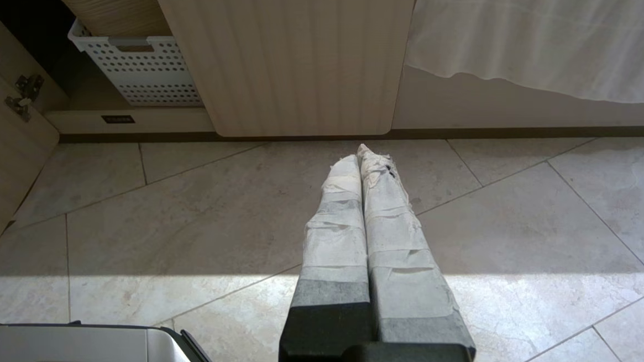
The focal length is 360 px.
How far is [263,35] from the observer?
24.01 inches

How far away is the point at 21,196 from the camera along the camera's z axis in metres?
0.77

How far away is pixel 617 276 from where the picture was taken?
664mm

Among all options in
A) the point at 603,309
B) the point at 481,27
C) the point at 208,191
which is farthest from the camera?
the point at 208,191

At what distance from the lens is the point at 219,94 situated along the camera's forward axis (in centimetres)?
72.9

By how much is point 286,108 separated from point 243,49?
162 mm

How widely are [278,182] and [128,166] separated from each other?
376 millimetres

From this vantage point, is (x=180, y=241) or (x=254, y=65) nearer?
(x=254, y=65)

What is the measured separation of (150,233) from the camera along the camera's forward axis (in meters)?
0.77

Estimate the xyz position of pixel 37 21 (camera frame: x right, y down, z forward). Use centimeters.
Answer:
(-72.1, -40.5, 90.1)

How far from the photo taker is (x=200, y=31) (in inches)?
23.87

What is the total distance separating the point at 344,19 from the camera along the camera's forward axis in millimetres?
581

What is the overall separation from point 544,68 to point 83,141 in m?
1.06

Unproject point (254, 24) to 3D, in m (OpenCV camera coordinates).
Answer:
(-0.115, -0.262, 0.594)

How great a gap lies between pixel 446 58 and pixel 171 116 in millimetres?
611

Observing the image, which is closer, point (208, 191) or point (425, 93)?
point (425, 93)

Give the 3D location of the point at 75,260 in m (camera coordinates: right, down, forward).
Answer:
(-0.520, 0.167, 0.744)

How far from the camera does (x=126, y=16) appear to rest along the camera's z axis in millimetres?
694

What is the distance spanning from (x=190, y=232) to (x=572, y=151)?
90.3cm

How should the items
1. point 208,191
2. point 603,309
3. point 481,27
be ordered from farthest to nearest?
point 208,191
point 603,309
point 481,27

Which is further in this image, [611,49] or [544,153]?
[544,153]

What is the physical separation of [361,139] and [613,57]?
0.52 meters

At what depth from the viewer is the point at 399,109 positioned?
77.6 cm
